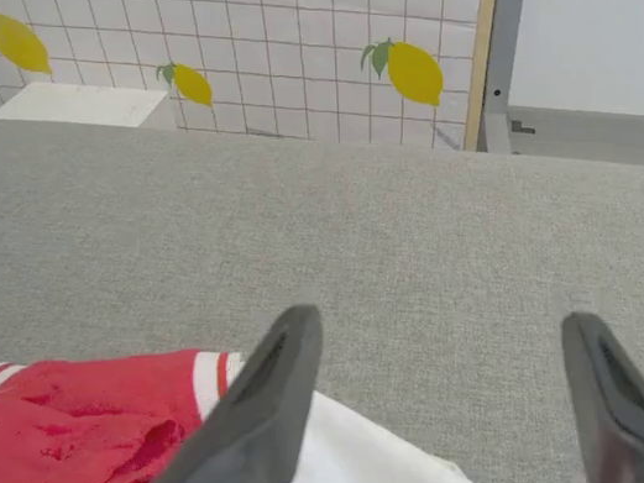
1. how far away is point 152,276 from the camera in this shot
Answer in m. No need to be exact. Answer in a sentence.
From where the picture was taken, point 152,276 is about 0.32 metres away.
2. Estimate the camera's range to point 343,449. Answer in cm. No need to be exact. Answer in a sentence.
Measured from the camera, point 343,449 is 22 centimetres away.
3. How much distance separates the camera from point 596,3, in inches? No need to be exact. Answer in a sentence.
In this image, the depth of point 596,3 is roughly 37 inches.
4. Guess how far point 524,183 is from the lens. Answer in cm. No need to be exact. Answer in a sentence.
Point 524,183 lies at roughly 39 centimetres from the camera.
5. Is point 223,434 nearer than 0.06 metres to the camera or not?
No
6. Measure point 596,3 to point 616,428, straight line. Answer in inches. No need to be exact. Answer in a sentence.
distance from point 596,3 to point 616,428 is roughly 41 inches
